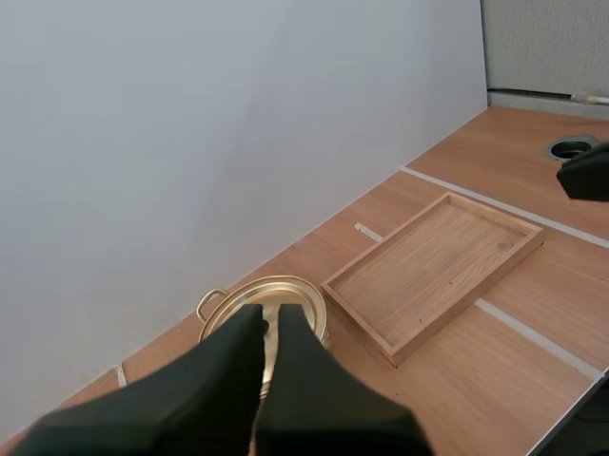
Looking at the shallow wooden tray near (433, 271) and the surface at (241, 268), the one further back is the surface at (241, 268).
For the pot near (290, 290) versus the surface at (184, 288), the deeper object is the surface at (184, 288).
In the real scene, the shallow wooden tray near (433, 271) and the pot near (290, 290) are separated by 19.4cm, point to point.
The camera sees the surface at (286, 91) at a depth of 55.1cm.
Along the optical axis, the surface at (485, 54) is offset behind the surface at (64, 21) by 34.8cm.
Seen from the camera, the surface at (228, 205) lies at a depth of 57.6cm.
